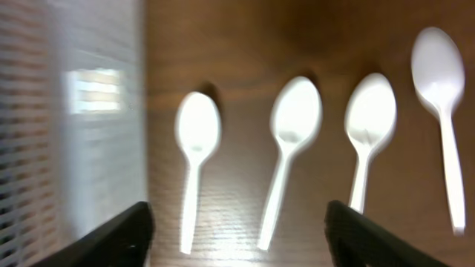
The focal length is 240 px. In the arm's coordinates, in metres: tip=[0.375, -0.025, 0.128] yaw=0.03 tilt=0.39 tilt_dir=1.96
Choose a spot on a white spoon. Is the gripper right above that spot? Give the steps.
White spoon: pixel (295, 119)
Going straight down, the gripper lands at: (256, 159)
Offset right in the image: about 0.035 m
Offset up in the image: about 0.039 m
Image right, in the arm's axes = (cos(yaw), sin(yaw)) = (cos(0.03), sin(0.03)) = (1.000, 0.030)
Image up, in the arm's axes = (-sin(yaw), cos(yaw)) = (-0.030, 1.000)
Move = offset right * image right + offset up * image up = 0.035 * (1.000, 0.030) + 0.039 * (-0.030, 1.000) = (0.034, 0.040) m
Goal = tip + move = (0.375, -0.025) + (0.034, 0.040) = (0.409, 0.015) m
Distance to move = sqrt(0.034^2 + 0.040^2) = 0.052 m
Lined up (within 0.02 m)? 0.052 >= 0.02, so no
